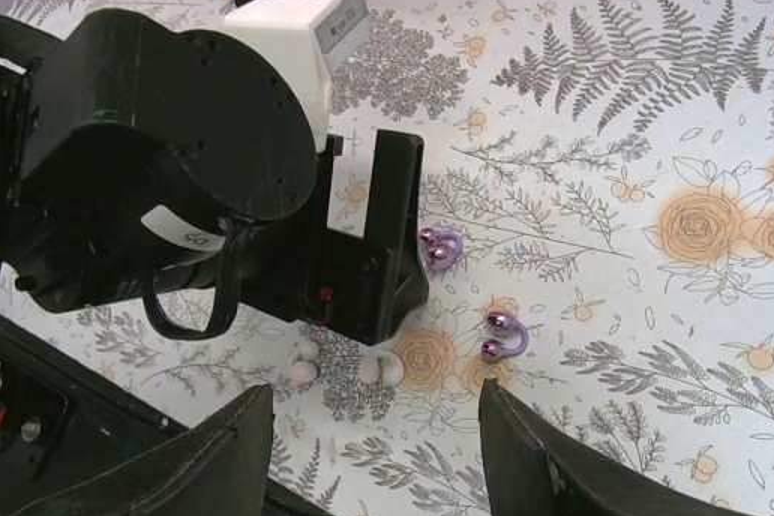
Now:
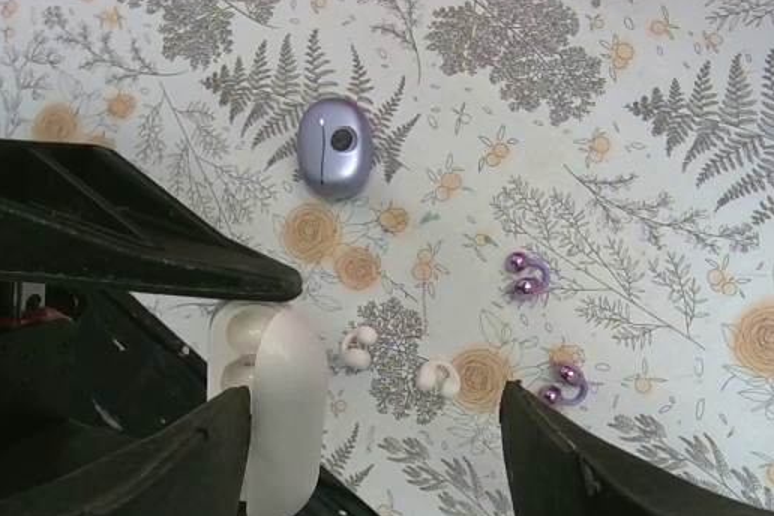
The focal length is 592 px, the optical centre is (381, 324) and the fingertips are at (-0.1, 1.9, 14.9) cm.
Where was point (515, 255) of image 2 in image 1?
[423, 232]
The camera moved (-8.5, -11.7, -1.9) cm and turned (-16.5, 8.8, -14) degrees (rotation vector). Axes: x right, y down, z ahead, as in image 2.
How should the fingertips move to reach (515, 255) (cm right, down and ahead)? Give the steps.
Match in image 1: (423, 232)
Lens distortion: small
With the camera's turn undone = (423, 232) rotated by (16.5, -8.8, 14) degrees = (377, 49)
Disparity in y = 49 - 255 = -206 px
Pixels from centre = 49 - 324 = -275 px
Depth = (focal length · move down - pixels from centre · move ahead) / disparity = (592 · (-11.7) - (-275) · (-1.9)) / (-206) = (-6926.4 - 522.5) / (-206) = -7448.9 / (-206) = 36.2 cm
Right of the camera = (x - centre x) · depth / focal length = (515 - 381) · 36.2 / 592 = 8.2 cm
Down from the camera = (y - centre y) · depth / focal length = (255 - 324) · 36.2 / 592 = -4.2 cm
Offset = (right, down, depth) - fingertips = (8.2, -4.2, 36.2) - (-0.1, 1.9, 14.9) = (8.3, -6.1, 21.3) cm
If I closed now, would that point be between the fingertips? no
